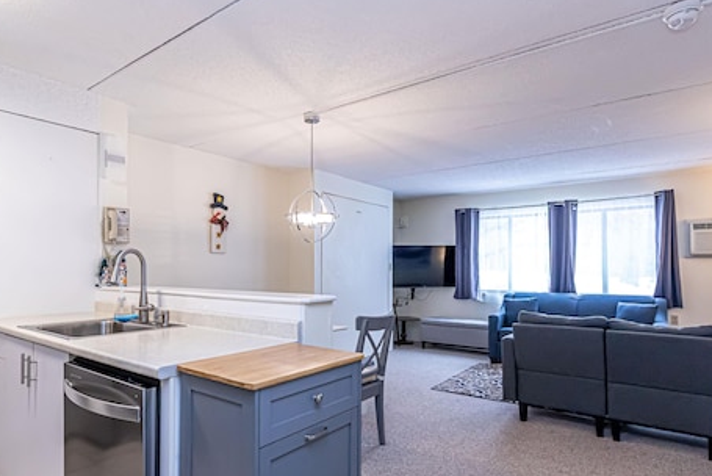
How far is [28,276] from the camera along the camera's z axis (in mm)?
2627

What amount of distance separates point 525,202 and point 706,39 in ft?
14.5

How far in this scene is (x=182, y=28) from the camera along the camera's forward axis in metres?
2.26

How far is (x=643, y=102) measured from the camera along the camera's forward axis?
343 cm

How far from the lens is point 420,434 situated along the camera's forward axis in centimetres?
333

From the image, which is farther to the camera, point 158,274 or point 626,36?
point 158,274

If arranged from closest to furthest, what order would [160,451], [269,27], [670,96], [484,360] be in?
[160,451] < [269,27] < [670,96] < [484,360]

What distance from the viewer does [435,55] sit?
8.66ft

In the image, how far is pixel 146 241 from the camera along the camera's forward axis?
3768 millimetres

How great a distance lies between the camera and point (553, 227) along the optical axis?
653 centimetres

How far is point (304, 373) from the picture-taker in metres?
1.41

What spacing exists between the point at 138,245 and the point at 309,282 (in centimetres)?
198

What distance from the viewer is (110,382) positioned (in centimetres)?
151

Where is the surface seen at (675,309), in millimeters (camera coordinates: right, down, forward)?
(3879, 890, 5771)

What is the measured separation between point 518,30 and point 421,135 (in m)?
1.76

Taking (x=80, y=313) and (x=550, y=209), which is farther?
(x=550, y=209)

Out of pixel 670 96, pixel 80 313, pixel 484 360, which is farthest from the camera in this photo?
pixel 484 360

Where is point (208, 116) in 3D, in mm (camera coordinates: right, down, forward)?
(-1133, -919, 3458)

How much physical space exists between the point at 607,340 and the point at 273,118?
2.97m

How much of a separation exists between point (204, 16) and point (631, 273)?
19.6 feet

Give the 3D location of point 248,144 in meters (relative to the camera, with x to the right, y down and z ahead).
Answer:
(-1.03, -0.87, 4.27)

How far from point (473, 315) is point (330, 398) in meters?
5.97

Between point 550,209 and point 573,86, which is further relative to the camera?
point 550,209
